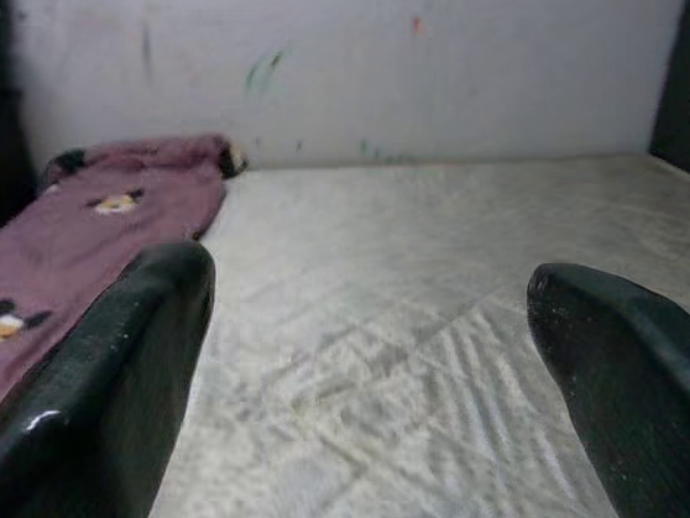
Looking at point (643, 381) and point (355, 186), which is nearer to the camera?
point (643, 381)

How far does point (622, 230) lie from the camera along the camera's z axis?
3.341 feet

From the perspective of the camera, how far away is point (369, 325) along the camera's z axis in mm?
764

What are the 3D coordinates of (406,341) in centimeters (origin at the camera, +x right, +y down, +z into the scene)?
(8.8, 12.0, 72.9)

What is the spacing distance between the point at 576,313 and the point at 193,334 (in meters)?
0.07

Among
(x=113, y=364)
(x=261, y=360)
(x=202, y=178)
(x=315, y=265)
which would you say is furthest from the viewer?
(x=202, y=178)

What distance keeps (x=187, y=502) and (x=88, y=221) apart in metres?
0.75

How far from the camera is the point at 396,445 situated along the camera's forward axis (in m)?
0.57

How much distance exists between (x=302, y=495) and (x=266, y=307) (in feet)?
1.15

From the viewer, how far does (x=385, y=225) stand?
1071mm

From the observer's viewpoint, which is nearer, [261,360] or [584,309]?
[584,309]

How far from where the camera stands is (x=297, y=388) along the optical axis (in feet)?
2.15

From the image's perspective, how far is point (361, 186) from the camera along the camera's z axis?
1.28m

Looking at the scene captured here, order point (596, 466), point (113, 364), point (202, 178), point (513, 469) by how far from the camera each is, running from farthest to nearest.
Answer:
1. point (202, 178)
2. point (513, 469)
3. point (596, 466)
4. point (113, 364)

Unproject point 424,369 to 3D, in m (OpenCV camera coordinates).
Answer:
(0.106, 0.148, 0.678)

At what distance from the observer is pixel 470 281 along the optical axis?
34.19 inches

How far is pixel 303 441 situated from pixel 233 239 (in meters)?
0.55

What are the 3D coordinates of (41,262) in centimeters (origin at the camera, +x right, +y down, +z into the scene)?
(-56.7, 0.7, 92.8)

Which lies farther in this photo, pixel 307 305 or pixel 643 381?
pixel 307 305

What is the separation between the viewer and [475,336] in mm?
736

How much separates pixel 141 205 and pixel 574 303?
1167mm

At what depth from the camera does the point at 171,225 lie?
1.04 metres

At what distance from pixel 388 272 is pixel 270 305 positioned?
0.22m
